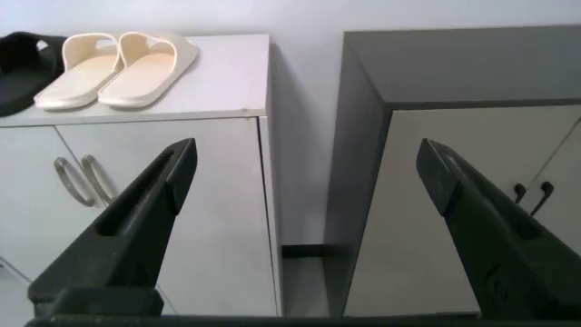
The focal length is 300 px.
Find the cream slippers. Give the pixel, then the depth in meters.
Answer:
(114, 67), 0.458 meters

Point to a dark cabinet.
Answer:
[436,63]

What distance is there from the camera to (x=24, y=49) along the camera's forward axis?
1.616 feet

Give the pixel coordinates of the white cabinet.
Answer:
(218,209)
